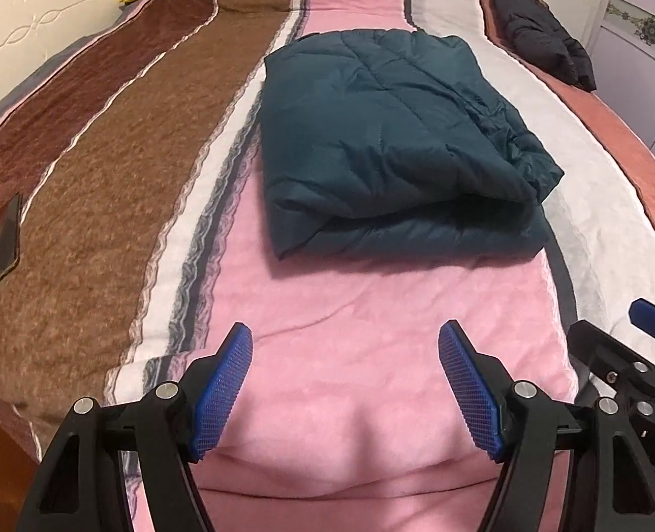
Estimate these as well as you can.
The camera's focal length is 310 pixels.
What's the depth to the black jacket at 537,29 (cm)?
Roughly 67.0 cm

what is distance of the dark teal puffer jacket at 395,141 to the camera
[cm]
Roughly 20.0 cm

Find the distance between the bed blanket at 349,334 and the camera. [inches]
Roughly 9.5 in

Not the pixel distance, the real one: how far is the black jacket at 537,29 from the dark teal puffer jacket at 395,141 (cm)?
Roughly 110.0 cm

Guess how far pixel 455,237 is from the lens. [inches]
Roughly 10.0 in

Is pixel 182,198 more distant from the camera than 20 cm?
Yep

